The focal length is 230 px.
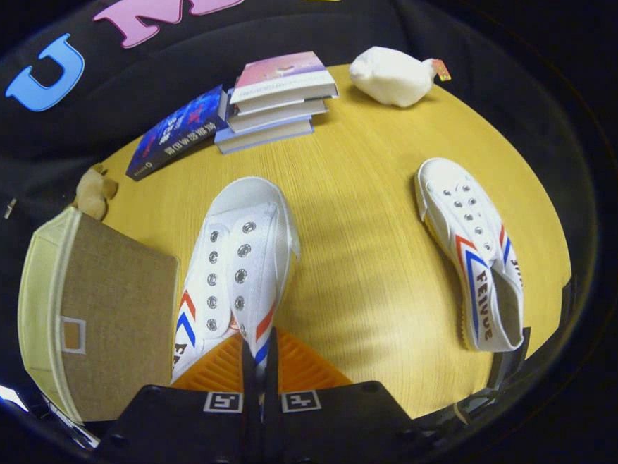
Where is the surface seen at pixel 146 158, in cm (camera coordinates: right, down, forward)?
(-30.8, -17.4, 35.0)

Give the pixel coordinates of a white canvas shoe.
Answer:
(237,265)

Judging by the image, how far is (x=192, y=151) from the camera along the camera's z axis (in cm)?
39.9

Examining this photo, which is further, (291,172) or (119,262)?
(291,172)

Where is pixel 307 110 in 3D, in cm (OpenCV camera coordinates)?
(0.8, -21.2, 30.9)

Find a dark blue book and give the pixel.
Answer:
[178,132]

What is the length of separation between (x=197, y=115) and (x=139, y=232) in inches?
10.62

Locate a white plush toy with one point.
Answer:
(394, 76)

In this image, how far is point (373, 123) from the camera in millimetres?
341

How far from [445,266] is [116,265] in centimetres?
33.4

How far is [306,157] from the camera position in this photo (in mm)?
328

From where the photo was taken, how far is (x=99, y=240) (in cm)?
15.3

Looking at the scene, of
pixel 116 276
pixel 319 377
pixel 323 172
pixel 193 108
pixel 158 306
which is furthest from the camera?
pixel 193 108

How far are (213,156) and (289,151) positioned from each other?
0.146m

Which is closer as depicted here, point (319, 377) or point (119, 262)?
point (319, 377)

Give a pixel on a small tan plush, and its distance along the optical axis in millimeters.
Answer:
(95,192), 363 millimeters

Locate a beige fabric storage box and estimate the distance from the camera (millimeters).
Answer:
(108, 316), 142 millimeters

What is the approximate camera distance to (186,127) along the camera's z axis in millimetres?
329

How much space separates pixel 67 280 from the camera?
0.107 m

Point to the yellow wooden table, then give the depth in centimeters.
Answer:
[368,272], 22.6 centimeters

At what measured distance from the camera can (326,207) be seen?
0.277 m

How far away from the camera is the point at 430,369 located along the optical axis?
0.155 metres

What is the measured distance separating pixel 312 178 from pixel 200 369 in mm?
280
